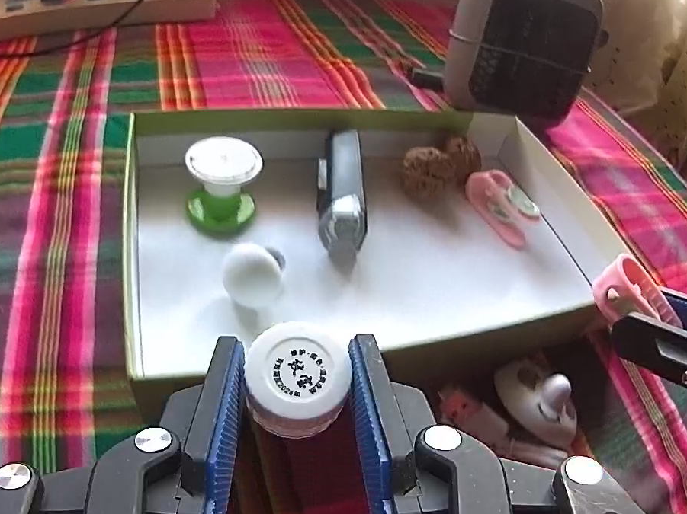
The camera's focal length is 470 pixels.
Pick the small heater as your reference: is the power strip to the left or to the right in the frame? Left.
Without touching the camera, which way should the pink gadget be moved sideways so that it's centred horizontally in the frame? Left.
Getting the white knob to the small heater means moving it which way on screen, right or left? Right.
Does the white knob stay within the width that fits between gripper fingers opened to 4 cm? Yes.
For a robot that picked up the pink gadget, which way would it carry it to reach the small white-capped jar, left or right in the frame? Left.
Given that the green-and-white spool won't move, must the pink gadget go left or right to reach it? Left.
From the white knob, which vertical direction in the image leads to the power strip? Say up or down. Up.
